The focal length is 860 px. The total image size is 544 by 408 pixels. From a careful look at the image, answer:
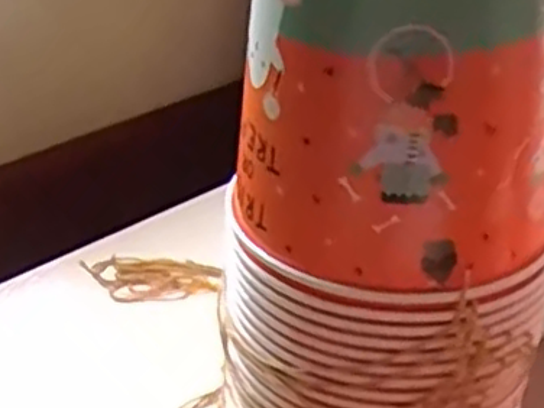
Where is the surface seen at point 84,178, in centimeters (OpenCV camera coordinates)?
(-23.0, -3.2, 103.8)

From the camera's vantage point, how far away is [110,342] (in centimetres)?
73.3

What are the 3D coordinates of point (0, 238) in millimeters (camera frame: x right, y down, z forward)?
(-326, 40, 1000)

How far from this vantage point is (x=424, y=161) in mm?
366

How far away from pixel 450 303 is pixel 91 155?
0.704 meters

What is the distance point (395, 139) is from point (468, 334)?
0.328 feet

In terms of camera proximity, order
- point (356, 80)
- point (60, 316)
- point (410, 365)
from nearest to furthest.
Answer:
point (356, 80), point (410, 365), point (60, 316)

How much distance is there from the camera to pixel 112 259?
0.721 m

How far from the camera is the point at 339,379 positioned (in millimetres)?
419

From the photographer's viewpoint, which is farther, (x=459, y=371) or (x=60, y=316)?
(x=60, y=316)

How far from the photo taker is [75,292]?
2.347 feet

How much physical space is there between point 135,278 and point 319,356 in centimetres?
31.2

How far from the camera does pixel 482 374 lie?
42.2 centimetres

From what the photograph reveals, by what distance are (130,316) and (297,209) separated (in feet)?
1.230

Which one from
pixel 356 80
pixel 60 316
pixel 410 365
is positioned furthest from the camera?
pixel 60 316

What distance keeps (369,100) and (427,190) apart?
4.7 centimetres

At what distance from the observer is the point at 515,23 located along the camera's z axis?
0.374 meters

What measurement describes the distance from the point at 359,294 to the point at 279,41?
0.117m

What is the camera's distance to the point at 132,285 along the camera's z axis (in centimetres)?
69.2

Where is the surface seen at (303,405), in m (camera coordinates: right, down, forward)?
(0.016, 0.102, 0.433)

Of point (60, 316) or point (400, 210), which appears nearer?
point (400, 210)

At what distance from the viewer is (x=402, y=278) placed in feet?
1.273

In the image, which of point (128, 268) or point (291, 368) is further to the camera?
point (128, 268)
